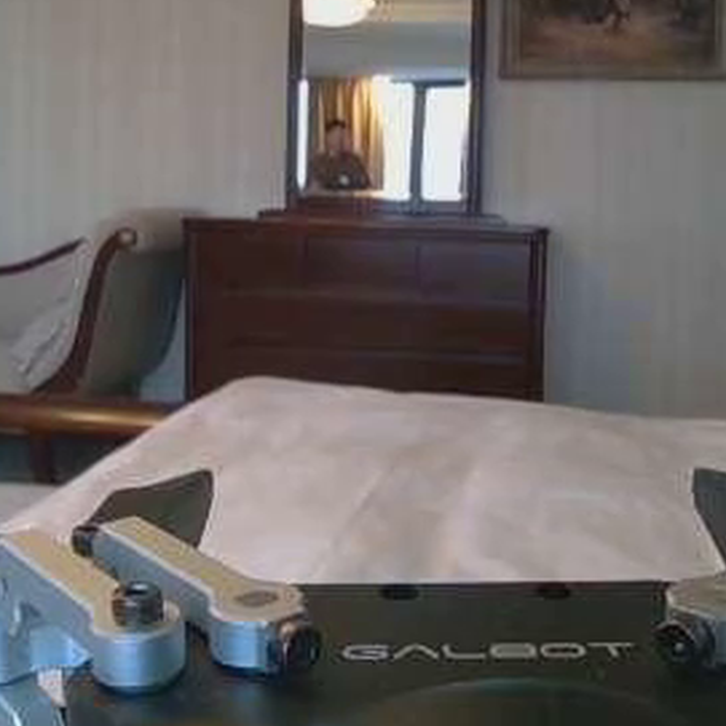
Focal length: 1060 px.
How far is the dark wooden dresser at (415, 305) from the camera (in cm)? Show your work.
Physical size ≈ 107.1 cm
Endpoints: (188, 304), (541, 307)
Apparent size = √((541 − 188)² + (307 − 304)²) = 353 px
Depth = focal length × physical size ÷ apparent size = 1060 × 107.1 ÷ 353 = 321.6 cm
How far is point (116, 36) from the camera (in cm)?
365.8
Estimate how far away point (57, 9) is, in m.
3.679
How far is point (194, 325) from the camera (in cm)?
324.4
